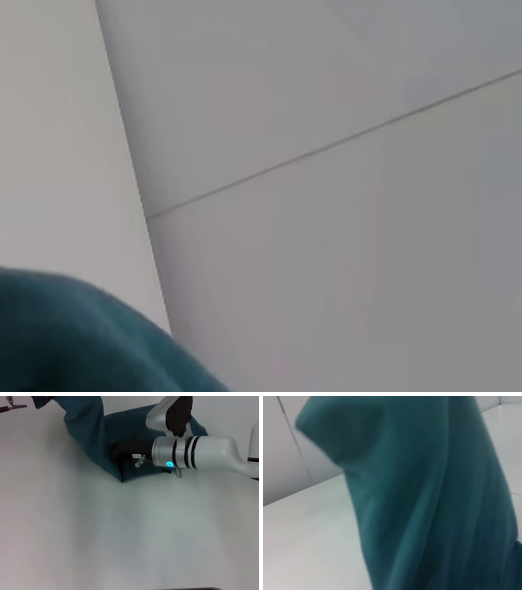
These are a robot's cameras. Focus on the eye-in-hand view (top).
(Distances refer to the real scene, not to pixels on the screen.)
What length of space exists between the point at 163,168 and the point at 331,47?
20.4 centimetres

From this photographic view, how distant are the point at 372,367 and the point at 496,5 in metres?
0.342

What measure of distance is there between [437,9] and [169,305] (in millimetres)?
373

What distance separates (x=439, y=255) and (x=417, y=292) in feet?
0.121

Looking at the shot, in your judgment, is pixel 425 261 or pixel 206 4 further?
pixel 206 4

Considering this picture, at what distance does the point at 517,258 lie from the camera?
2.898 ft

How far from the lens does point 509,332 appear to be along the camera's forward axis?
0.869 meters

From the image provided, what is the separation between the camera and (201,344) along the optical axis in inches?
37.47

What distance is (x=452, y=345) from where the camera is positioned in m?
0.880

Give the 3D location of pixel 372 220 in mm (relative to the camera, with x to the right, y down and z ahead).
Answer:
(99, 22, 932)

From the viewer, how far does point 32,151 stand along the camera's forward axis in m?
0.764

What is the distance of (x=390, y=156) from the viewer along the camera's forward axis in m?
0.943

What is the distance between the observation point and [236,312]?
3.116ft

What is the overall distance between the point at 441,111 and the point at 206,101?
0.761 feet

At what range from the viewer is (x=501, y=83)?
927 mm

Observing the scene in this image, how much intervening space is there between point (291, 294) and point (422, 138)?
7.20 inches

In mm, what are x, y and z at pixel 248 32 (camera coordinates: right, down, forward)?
(-12, -165, 1026)

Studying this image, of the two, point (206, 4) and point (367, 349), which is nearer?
point (367, 349)

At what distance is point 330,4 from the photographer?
3.285 ft

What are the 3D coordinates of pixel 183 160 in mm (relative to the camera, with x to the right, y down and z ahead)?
(-77, -36, 1015)
